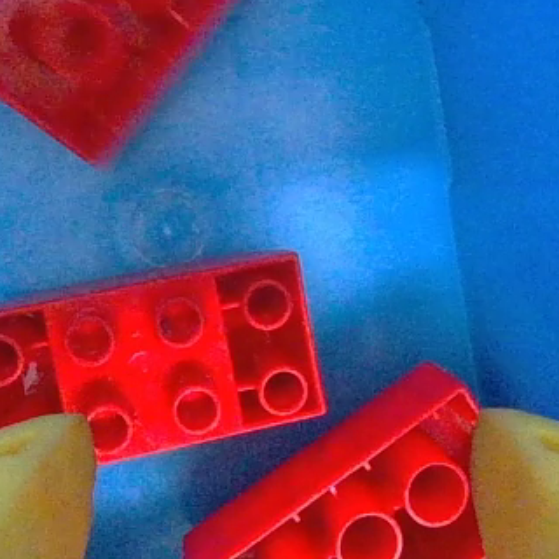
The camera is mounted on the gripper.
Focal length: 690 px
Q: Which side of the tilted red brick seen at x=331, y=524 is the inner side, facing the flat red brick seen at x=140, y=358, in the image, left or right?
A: Left
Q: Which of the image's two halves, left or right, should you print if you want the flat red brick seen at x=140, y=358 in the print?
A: Left
